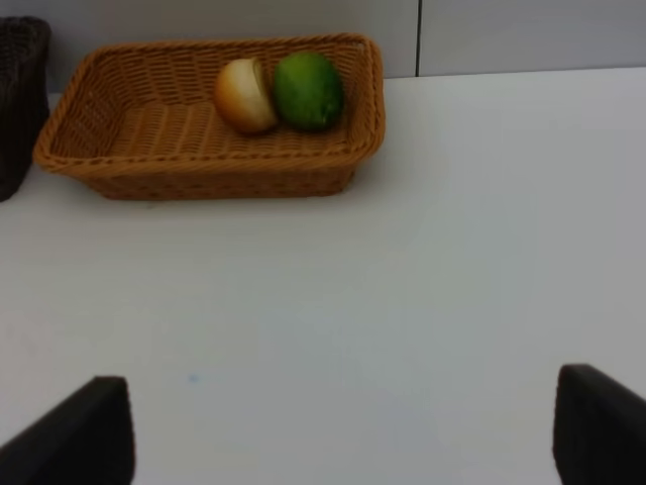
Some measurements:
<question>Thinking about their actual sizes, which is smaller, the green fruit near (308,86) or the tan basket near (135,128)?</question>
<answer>The green fruit</answer>
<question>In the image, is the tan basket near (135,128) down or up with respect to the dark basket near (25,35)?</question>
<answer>Down</answer>
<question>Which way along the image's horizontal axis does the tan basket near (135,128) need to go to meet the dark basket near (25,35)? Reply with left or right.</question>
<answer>Left</answer>
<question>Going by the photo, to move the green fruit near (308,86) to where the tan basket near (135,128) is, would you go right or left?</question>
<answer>Left</answer>
